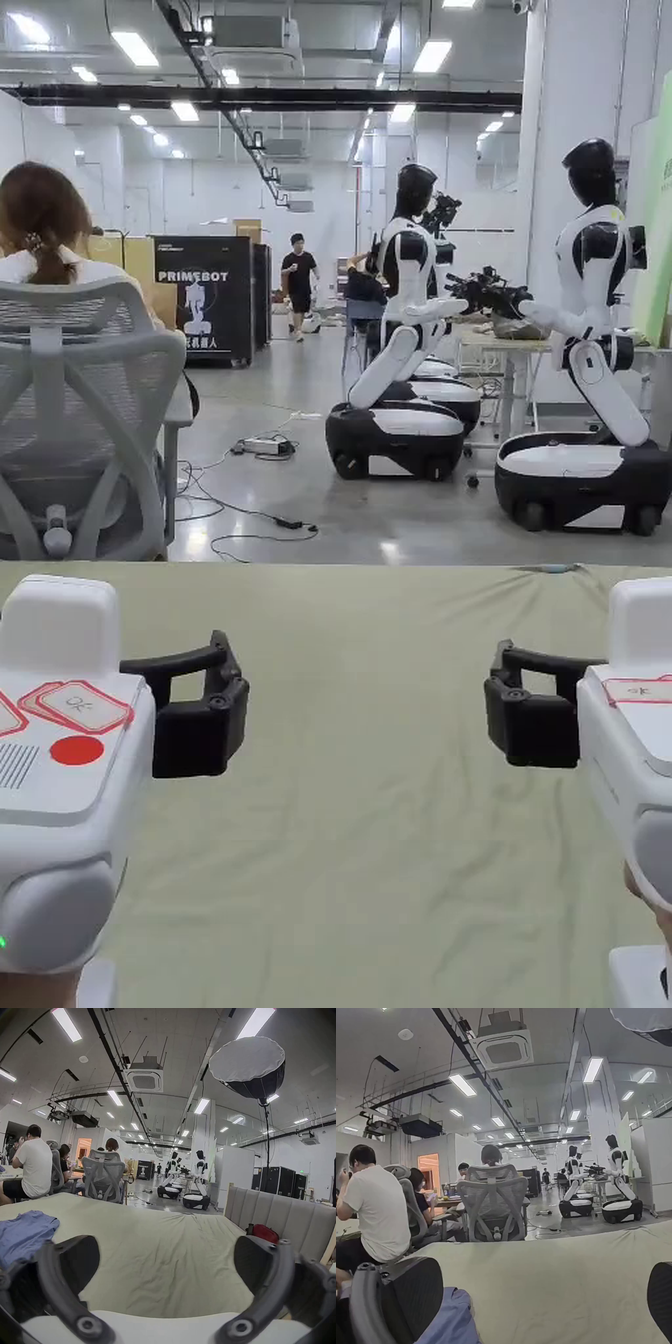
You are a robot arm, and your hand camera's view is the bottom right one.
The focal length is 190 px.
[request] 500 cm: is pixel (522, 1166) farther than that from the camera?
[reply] Yes
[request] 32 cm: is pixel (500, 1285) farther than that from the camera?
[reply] Yes
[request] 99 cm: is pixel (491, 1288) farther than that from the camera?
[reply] No
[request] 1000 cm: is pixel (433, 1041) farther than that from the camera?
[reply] No
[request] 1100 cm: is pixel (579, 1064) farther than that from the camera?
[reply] No
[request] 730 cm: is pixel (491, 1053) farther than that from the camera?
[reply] No
